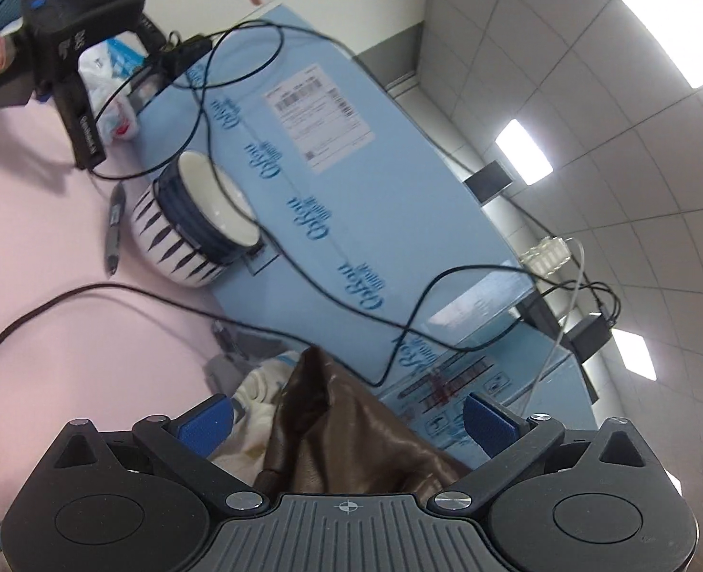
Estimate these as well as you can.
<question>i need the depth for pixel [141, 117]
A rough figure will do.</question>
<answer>36 centimeters.</answer>
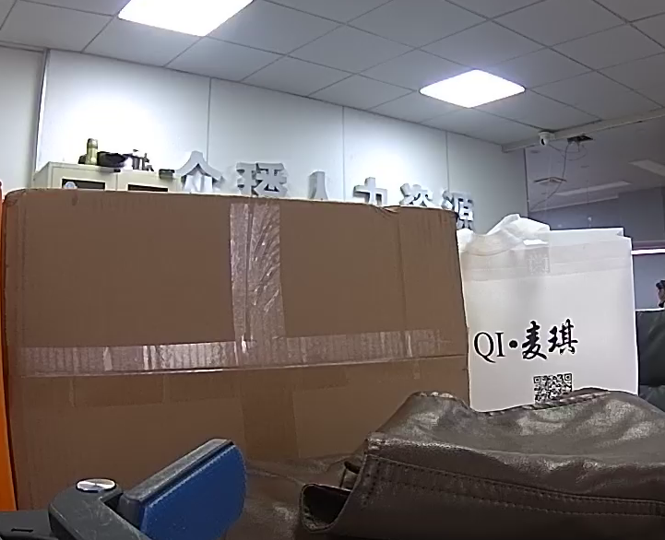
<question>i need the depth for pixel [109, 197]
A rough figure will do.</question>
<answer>51 centimeters.</answer>
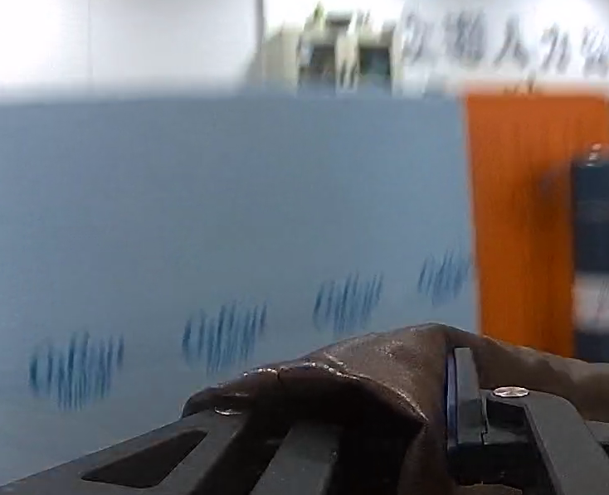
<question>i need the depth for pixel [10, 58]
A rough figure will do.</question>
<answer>339 centimeters.</answer>
